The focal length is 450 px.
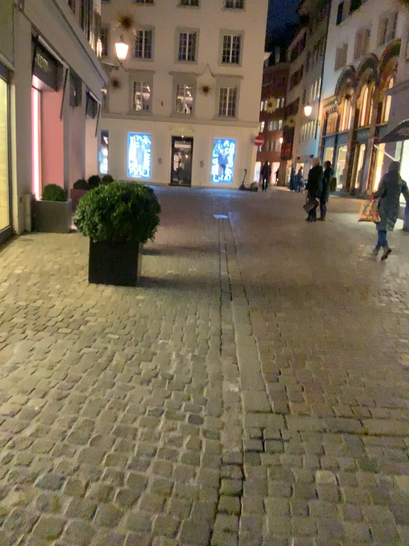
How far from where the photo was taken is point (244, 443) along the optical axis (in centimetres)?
223

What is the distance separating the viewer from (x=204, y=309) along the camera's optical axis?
4219 mm

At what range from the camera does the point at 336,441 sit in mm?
2271

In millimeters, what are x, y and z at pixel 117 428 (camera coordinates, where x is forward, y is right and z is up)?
(2213, -421, -786)

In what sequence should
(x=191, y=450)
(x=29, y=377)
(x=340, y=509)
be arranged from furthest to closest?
(x=29, y=377) → (x=191, y=450) → (x=340, y=509)

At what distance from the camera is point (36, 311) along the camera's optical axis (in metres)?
3.69

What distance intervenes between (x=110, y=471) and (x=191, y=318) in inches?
83.4

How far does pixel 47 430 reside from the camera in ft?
6.99

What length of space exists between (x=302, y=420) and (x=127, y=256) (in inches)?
106

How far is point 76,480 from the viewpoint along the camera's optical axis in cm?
184

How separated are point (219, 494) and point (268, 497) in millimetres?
202

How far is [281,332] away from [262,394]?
1088 millimetres

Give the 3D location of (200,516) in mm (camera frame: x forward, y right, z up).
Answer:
(1740, -13, -953)

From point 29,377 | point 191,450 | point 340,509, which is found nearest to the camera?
point 340,509

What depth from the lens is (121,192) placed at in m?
4.46

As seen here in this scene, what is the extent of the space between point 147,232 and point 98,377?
2.27 meters

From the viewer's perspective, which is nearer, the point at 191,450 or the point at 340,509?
the point at 340,509

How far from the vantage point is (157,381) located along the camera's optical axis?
2740 mm

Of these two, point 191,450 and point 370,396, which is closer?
point 191,450

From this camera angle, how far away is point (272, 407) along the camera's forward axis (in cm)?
258

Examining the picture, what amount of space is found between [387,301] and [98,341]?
3.07 metres

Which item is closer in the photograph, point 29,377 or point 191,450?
point 191,450

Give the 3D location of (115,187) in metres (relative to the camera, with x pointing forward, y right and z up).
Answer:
(4.49, -0.88, 0.78)
